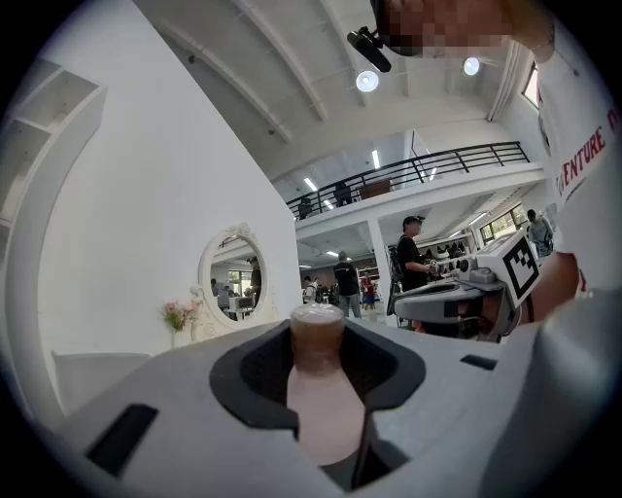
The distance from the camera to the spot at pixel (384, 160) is 4.52 m.
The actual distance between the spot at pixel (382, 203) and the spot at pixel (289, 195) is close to 3.80 m.
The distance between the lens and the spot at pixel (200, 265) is 0.70 m.
